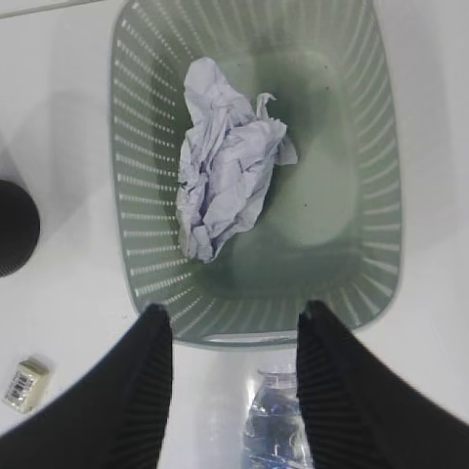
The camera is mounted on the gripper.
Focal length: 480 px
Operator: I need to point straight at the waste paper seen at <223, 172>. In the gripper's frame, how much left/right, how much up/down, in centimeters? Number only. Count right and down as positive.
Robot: -0.1, 3.0
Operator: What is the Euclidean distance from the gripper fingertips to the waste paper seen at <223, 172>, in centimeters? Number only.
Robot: 19.8
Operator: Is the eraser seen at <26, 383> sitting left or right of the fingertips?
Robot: left
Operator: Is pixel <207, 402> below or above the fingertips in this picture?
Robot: below
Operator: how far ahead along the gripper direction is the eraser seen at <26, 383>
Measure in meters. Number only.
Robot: 0.182
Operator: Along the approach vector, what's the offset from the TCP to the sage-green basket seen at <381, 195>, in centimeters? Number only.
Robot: 16.2
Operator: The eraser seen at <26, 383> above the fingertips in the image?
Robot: no
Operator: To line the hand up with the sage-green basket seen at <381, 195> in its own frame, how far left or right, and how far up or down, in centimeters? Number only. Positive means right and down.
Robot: 9.2, 3.4
